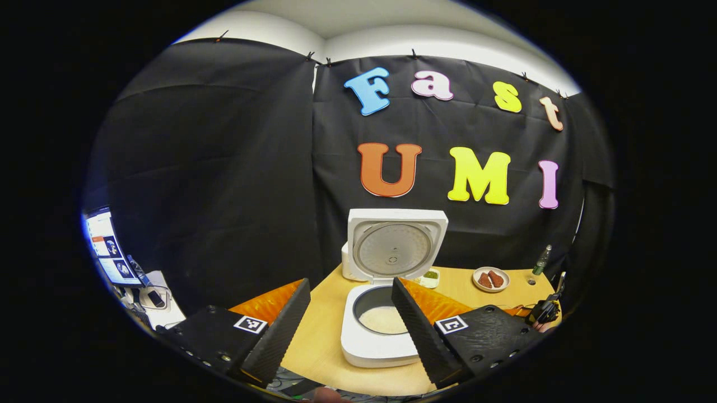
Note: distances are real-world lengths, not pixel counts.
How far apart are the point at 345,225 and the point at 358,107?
2.413ft

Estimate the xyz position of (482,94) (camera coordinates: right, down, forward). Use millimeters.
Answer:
(654, -638, 582)

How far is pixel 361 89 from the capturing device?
0.797 m

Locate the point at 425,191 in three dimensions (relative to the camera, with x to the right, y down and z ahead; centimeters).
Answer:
(33.4, -6.0, 81.1)

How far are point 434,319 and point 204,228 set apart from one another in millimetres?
791

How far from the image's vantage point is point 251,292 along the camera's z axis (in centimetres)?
67.6

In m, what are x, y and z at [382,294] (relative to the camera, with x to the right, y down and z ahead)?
(0.076, 0.300, 0.444)

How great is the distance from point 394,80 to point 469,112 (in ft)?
1.428

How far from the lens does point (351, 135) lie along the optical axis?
0.874m

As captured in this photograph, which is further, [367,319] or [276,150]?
[276,150]

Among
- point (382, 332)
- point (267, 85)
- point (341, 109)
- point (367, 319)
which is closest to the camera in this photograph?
point (382, 332)

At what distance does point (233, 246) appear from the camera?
0.623m

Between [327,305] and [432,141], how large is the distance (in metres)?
0.894

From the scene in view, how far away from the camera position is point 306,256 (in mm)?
939

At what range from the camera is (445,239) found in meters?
0.799

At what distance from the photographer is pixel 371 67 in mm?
739

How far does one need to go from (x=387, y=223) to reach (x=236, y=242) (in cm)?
66.3

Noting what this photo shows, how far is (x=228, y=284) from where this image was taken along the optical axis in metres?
0.583

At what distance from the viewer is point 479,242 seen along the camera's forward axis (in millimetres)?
737

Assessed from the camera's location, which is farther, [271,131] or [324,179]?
[324,179]

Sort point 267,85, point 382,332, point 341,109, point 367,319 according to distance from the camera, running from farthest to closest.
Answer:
point 341,109, point 267,85, point 367,319, point 382,332

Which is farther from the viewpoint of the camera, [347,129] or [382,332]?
[347,129]

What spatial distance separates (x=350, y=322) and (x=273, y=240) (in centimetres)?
61.7
